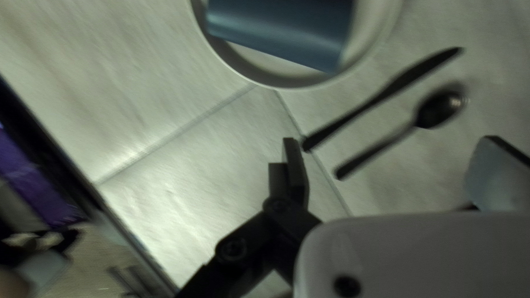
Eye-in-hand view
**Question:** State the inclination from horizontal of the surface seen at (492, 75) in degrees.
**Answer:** 0 deg

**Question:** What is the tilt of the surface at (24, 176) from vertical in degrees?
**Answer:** 63 deg

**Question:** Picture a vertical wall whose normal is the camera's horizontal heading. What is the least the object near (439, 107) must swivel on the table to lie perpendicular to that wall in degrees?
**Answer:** 45 deg

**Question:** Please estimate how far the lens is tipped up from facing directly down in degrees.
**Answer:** 18 deg

